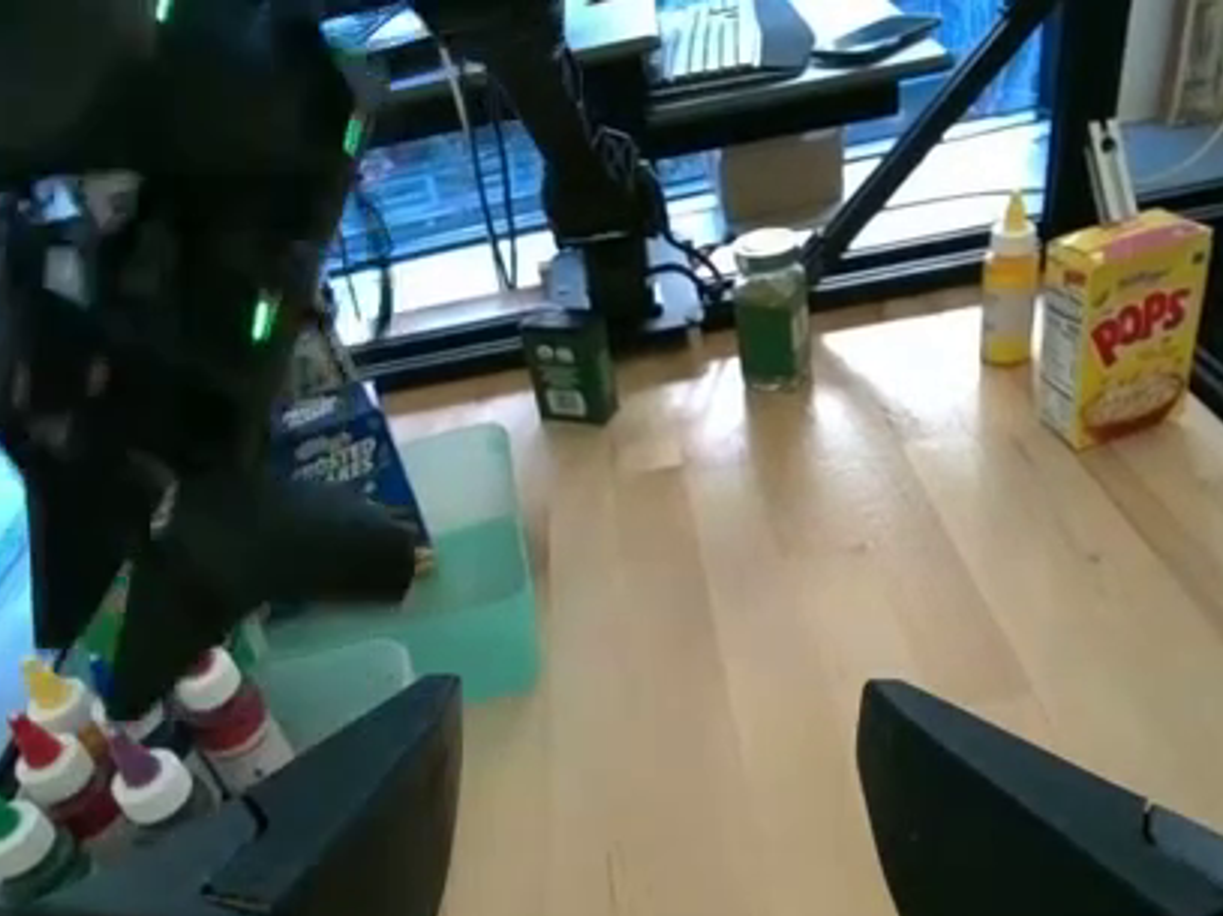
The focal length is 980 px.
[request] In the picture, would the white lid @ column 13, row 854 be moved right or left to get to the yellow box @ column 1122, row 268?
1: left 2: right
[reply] 2
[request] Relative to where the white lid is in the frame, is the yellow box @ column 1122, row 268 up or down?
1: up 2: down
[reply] 1
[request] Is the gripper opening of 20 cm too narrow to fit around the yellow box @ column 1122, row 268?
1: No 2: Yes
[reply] 1
